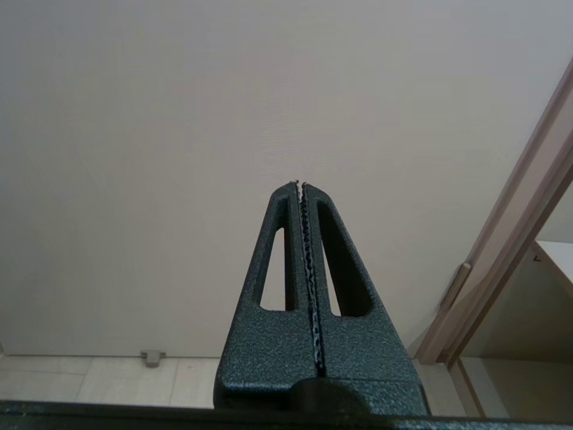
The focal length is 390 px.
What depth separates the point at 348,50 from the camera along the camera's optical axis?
492 millimetres

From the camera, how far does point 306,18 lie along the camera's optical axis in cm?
46.5

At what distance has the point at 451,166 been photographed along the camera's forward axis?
1.994ft

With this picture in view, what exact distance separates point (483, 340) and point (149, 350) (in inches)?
28.48

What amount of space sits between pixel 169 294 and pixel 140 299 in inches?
2.32

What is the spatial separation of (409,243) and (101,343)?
26.43 inches

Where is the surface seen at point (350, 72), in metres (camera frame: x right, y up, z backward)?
(0.081, 0.186, -0.508)

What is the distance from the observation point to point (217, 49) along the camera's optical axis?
475 mm

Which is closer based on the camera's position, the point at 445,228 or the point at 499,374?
the point at 445,228

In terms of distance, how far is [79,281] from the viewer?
27.16 inches

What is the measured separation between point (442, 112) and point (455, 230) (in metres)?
0.229

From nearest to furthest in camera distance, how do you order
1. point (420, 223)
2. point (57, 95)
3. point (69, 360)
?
1. point (57, 95)
2. point (420, 223)
3. point (69, 360)

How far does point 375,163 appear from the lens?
593 mm

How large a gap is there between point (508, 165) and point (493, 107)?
107mm

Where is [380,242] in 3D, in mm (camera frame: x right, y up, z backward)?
(162, -49, -689)

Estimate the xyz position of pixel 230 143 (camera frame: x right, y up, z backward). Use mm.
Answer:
(-85, 104, -551)

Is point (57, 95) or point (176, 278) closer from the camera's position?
point (57, 95)

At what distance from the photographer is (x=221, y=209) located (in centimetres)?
62.0

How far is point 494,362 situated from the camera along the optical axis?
0.864 metres

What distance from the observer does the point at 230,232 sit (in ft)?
2.128

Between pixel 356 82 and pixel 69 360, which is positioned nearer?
pixel 356 82

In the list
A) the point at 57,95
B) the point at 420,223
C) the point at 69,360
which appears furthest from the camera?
the point at 69,360

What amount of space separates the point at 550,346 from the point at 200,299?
2.472 feet
